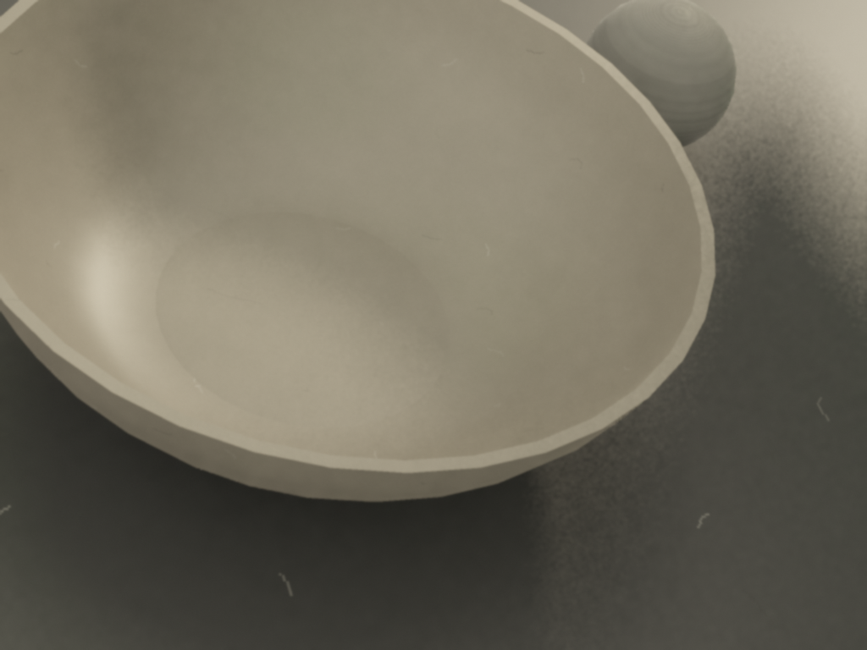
**How much distance separates the camera from the bowl at (343,234) (centimetres)?**
49.5

**does the ball at (671,61) exceed 30 centimetres in distance from the camera
Reply YES or NO.**
YES.

**Find the depth of the surface at (125,321). I need it in centimetres.**
45.9

**Which has the lower depth value, the surface at (831,243) or the surface at (291,361)?**
surface at (291,361)

